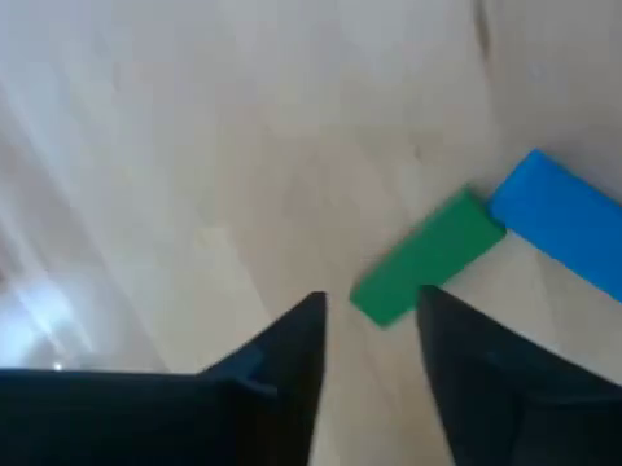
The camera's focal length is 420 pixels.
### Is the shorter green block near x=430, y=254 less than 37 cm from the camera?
yes

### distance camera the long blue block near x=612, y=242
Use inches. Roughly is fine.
Around 6 in.

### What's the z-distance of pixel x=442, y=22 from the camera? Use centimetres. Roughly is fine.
Approximately 16 cm.

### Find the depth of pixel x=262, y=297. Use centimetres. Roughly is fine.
The depth is 24 cm.

